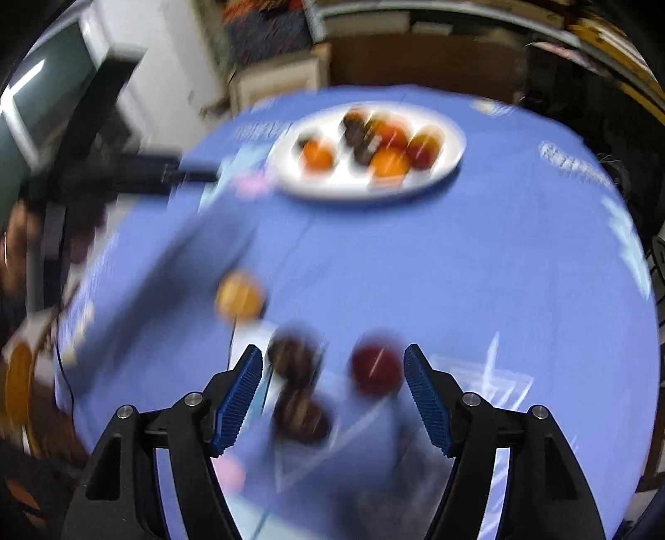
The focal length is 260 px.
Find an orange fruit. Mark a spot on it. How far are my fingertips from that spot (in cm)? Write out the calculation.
Where the fingertips would meet: pixel (336, 353), depth ≈ 12.9 cm
Orange fruit: pixel (239, 297), depth ≈ 19.6 cm
Forward = object depth - fingertip depth = 19.6 - 12.9 = 6.7 cm
Right of the fingertips ≈ -7.7 cm
Down from the fingertips ≈ -2.5 cm
Straight-line distance = √(forward² + right² + down²) = √(6.7² + (-7.7)² + (-2.5)²) = 10.5 cm
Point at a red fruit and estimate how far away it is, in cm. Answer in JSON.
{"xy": [376, 370], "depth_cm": 14.3}
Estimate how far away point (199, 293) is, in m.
0.246
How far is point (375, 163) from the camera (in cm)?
24.9
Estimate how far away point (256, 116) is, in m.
0.525
